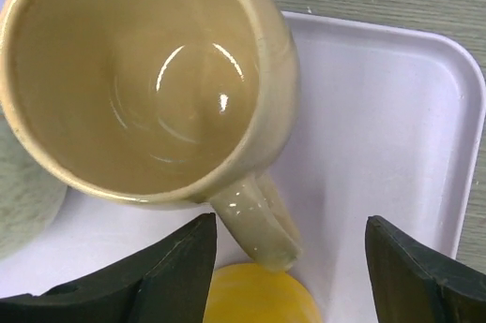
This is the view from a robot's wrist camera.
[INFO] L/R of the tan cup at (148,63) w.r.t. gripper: Left
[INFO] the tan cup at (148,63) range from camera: 0.15 m
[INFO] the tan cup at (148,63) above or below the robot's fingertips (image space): Above
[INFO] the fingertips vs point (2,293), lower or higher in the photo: Higher
